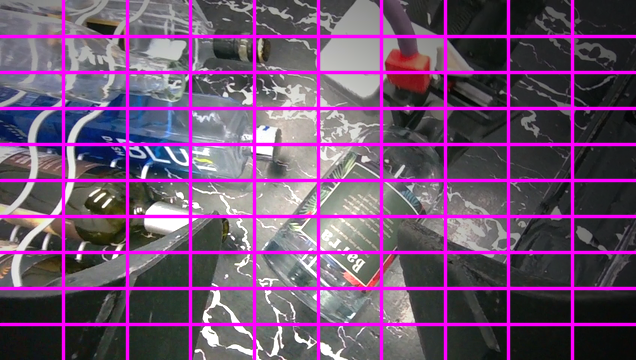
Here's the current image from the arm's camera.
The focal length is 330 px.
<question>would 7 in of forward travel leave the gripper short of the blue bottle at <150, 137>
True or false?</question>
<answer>false</answer>
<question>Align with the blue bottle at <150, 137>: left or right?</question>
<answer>left</answer>
